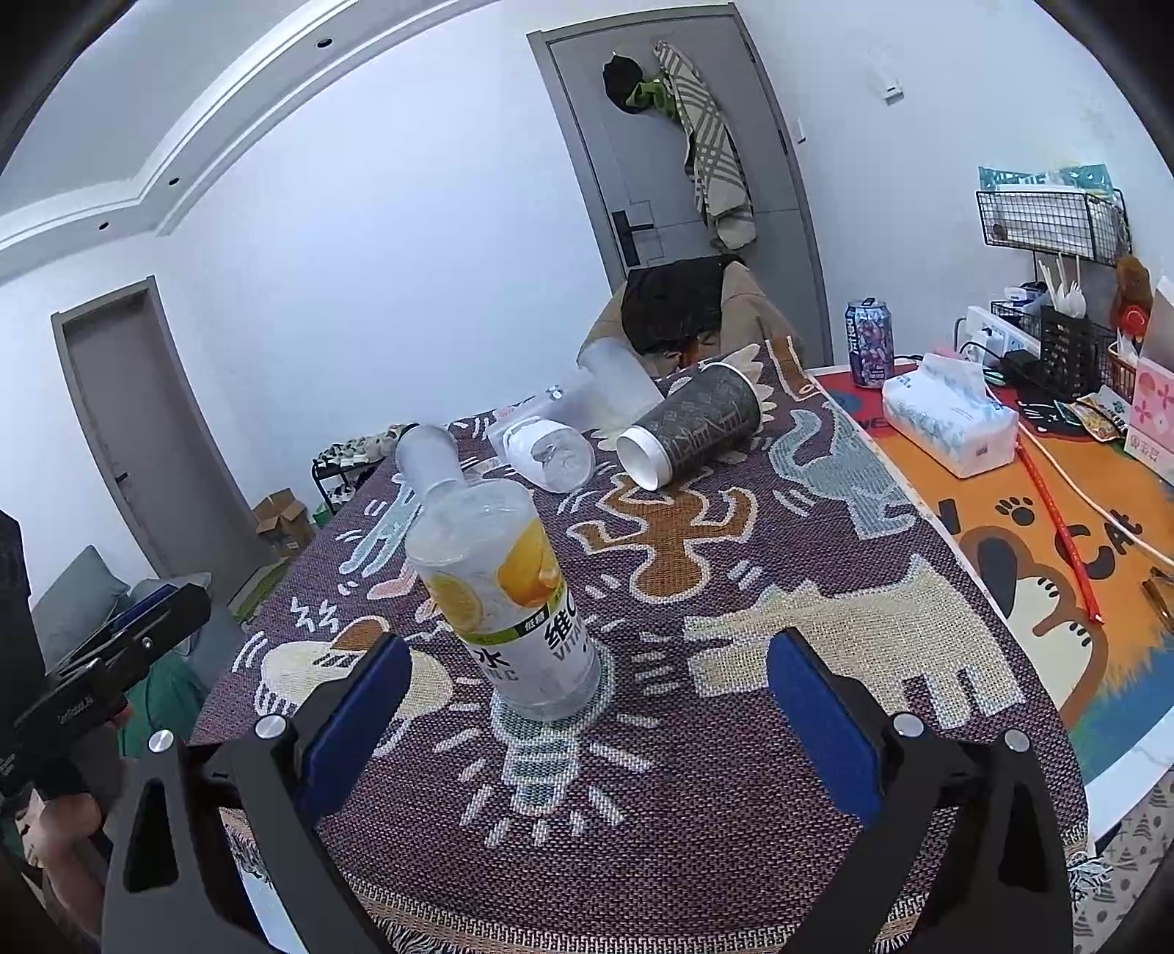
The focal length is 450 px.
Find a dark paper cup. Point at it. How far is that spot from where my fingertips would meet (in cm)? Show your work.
Where the fingertips would meet: at (590, 627), depth ≈ 12.9 cm
Dark paper cup: at (690, 434), depth ≈ 40.7 cm
Ahead = object depth - fingertip depth = 40.7 - 12.9 = 27.8 cm
Right of the fingertips ≈ 9.5 cm
Down from the fingertips ≈ -10.0 cm
Straight-line distance = sqrt(ahead^2 + right^2 + down^2) = sqrt(27.8^2 + 9.5^2 + (-10.0)^2) = 31.0 cm
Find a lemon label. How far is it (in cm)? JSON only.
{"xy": [507, 595], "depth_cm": 18.9}
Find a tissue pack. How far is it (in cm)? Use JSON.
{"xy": [951, 419], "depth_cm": 30.2}
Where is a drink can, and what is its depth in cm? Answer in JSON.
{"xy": [870, 342], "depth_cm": 47.0}
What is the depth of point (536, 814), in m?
0.20
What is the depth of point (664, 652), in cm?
26.8
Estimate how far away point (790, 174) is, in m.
1.34
